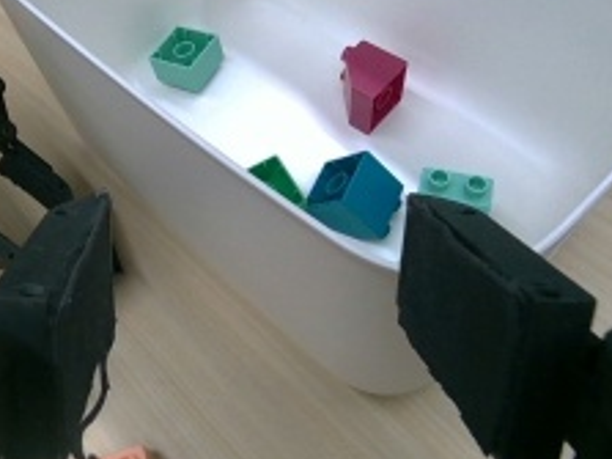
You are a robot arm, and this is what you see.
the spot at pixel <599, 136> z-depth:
11.5 inches
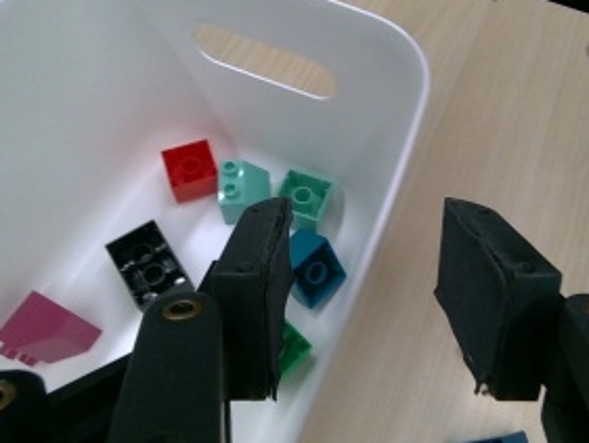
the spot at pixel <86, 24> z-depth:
9.3 inches
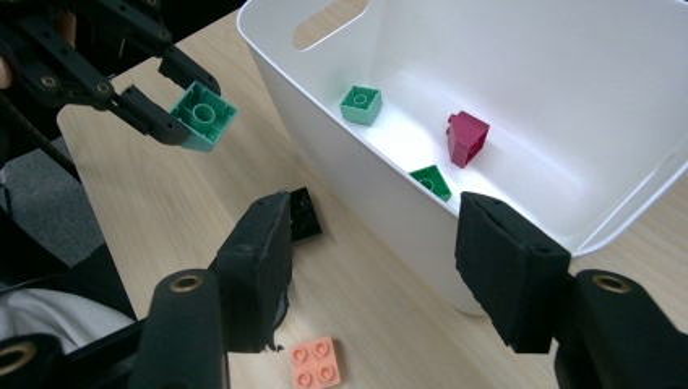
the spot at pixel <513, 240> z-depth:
2.8 inches
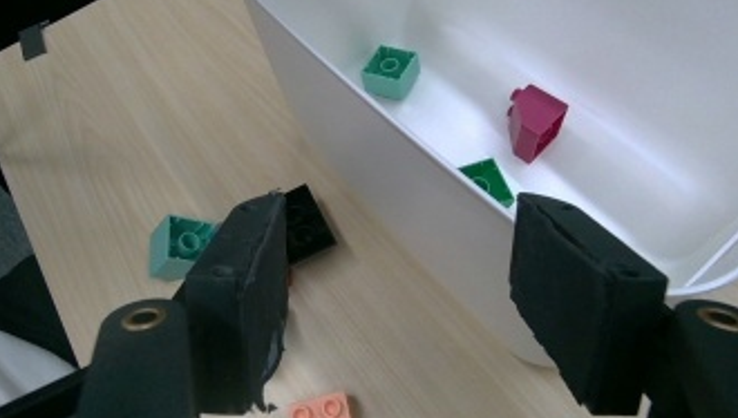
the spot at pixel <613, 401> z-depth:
2.9 inches
